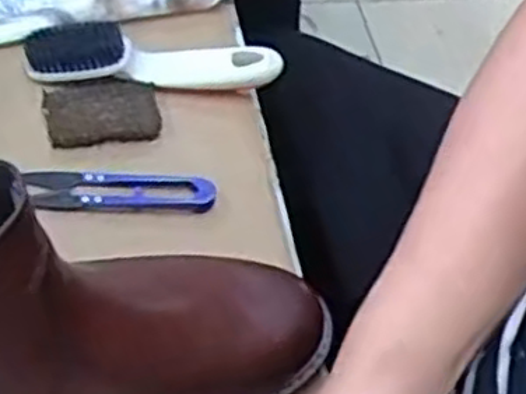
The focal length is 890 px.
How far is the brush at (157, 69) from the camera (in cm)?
57.9
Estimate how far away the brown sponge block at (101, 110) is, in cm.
55.6
